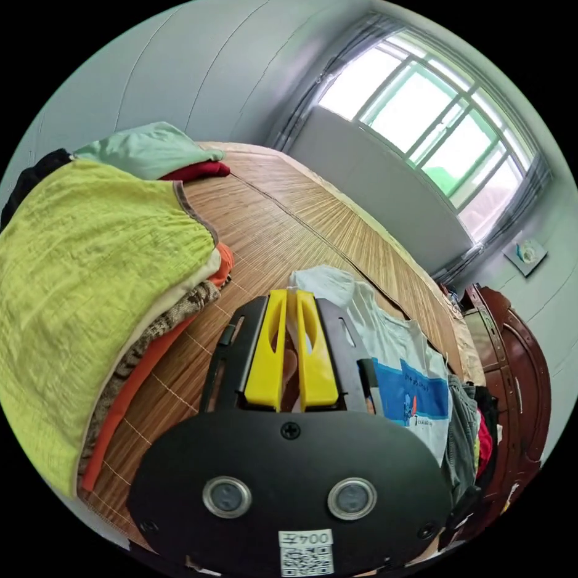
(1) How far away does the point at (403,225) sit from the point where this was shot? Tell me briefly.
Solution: From the lens, the point at (403,225) is about 233.0 cm away.
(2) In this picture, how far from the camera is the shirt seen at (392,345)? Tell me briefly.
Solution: From the lens, the shirt seen at (392,345) is about 51.6 cm away.
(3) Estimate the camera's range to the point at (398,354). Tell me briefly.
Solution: Along the camera's viewing axis, the point at (398,354) is 50.6 cm out.
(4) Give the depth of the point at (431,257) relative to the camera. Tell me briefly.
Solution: From the lens, the point at (431,257) is about 233.0 cm away.
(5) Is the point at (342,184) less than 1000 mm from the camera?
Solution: no
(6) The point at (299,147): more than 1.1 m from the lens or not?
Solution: yes
